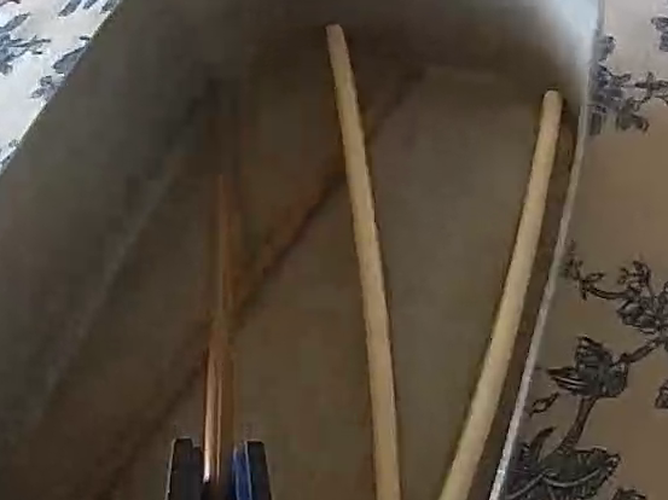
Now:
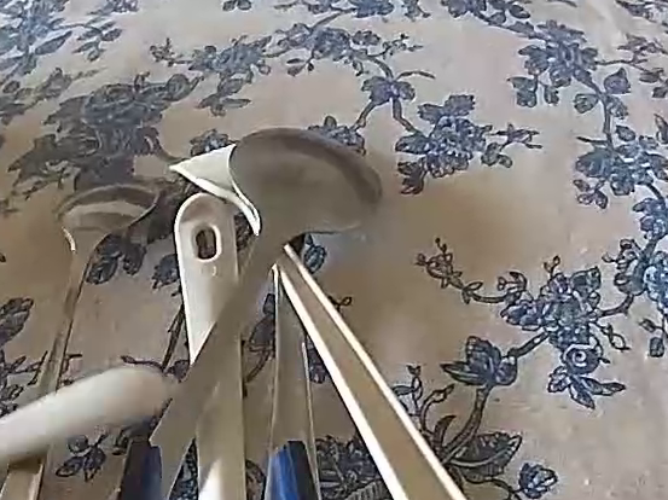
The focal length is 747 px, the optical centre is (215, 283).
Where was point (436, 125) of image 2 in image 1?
out of view
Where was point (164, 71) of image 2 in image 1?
out of view
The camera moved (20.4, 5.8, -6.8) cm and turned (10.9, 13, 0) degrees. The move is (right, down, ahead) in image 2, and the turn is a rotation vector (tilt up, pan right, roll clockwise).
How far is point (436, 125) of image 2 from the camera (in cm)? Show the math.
Match in image 1: out of view, so can't triangulate
Estimated depth ≈ 23.4 cm
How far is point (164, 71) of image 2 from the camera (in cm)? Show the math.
Match in image 1: out of view, so can't triangulate
Estimated depth ≈ 27.3 cm
